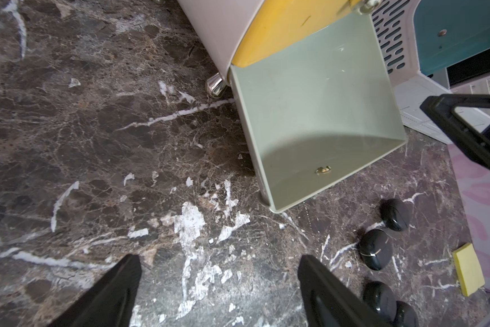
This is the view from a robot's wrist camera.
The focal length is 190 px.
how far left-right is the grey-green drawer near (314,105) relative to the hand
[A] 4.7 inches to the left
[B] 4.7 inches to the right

B

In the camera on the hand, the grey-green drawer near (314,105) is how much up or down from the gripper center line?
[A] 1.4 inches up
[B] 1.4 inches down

A

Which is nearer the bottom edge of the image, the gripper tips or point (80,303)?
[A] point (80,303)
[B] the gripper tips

A

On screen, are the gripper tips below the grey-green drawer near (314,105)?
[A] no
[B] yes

B

